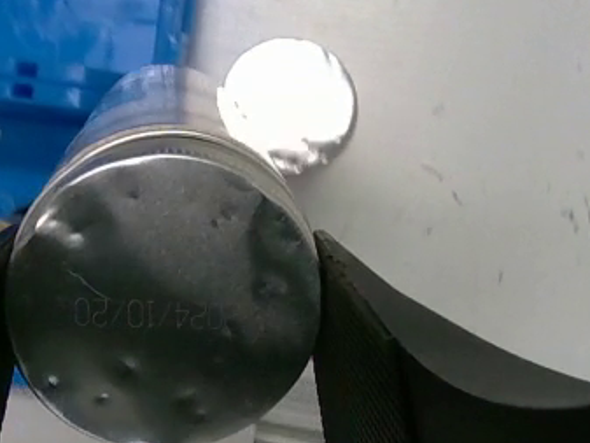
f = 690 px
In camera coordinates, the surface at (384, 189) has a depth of 43.9 centimeters.
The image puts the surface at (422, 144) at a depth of 43.8 centimeters.
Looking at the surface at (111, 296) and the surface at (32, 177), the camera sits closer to the surface at (111, 296).
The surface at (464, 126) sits 43.7 centimeters from the camera.
